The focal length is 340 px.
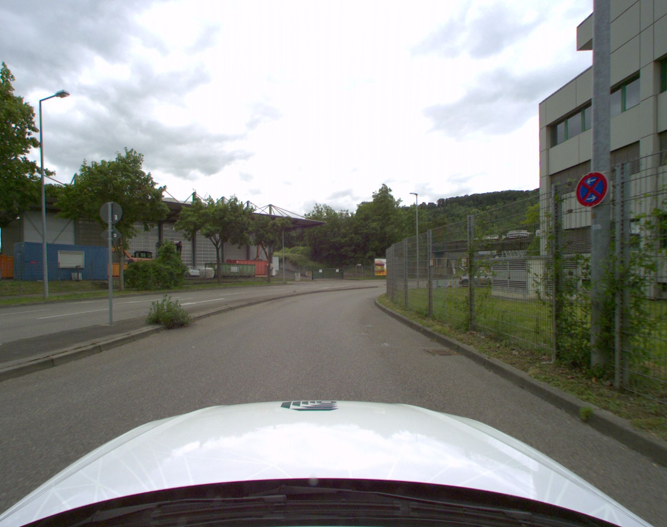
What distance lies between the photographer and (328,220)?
67475 millimetres

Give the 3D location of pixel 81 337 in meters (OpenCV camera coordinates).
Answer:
(-5.44, 1.57, 6.84)

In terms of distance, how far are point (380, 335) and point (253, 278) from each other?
3856 centimetres

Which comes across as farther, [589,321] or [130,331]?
[589,321]

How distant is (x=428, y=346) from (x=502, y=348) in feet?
4.77

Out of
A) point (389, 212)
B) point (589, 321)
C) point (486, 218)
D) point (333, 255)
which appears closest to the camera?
point (486, 218)

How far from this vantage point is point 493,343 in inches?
249

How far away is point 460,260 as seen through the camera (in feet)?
26.0

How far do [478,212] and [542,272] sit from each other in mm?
2206

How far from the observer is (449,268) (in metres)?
8.60

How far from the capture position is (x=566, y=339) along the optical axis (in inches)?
192

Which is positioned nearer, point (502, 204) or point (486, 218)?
point (502, 204)

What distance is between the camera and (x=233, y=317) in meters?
11.1

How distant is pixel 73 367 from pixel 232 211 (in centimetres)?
2808

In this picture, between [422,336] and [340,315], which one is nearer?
[422,336]

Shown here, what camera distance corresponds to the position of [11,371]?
181 inches

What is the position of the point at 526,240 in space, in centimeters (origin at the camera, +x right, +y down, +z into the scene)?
(300, -35, 563)

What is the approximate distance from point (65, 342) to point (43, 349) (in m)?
0.41

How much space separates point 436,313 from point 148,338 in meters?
7.34

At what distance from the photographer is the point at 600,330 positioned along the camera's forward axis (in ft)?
21.4

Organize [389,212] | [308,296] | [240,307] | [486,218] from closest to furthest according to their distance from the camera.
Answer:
[486,218], [240,307], [308,296], [389,212]

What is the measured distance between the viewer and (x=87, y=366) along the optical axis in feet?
17.2

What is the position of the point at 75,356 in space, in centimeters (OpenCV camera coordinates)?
(-461, 164, 565)
